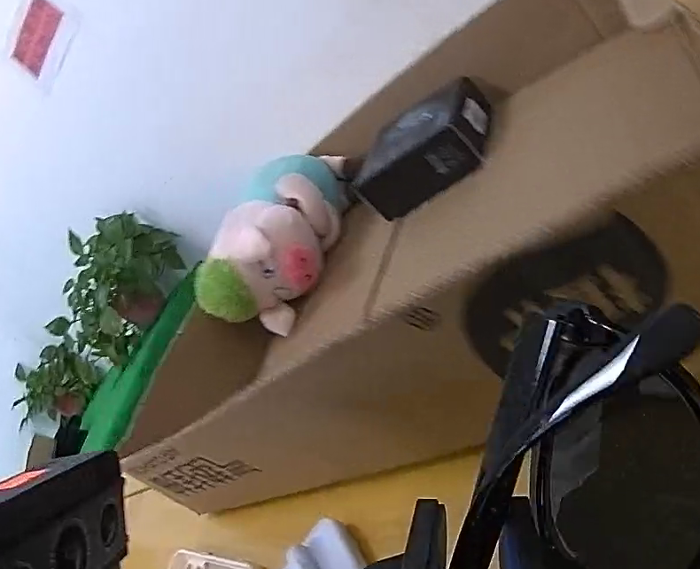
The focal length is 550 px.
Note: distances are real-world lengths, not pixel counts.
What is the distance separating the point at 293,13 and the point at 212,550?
93.7cm

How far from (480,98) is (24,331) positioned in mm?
2466

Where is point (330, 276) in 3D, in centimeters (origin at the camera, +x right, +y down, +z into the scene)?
(-1.7, -0.8, 48.9)

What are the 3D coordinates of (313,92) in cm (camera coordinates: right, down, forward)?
(-8.9, -39.7, 108.7)

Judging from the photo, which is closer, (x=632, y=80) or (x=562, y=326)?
(x=562, y=326)

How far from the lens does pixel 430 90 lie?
18.75 inches

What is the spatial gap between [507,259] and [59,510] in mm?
145

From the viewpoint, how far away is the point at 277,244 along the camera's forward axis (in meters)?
0.452

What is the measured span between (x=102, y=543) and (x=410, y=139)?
359 mm

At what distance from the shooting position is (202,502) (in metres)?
0.386

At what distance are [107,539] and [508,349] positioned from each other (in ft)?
0.482

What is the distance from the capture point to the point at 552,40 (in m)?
0.408

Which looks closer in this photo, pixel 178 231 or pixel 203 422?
pixel 203 422

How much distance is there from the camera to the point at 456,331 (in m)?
0.181

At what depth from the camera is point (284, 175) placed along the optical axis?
0.506 m

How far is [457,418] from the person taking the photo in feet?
0.703

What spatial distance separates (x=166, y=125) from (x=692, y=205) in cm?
129.6

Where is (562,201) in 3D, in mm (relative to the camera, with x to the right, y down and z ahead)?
(113, -48, 280)

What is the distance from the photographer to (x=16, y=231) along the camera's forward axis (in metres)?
1.702

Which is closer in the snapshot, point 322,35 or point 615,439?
point 615,439

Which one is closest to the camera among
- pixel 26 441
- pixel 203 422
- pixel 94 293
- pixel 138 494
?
pixel 203 422

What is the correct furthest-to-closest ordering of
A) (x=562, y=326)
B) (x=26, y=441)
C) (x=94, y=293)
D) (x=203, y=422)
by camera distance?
(x=26, y=441), (x=94, y=293), (x=203, y=422), (x=562, y=326)

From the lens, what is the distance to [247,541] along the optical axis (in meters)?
0.331
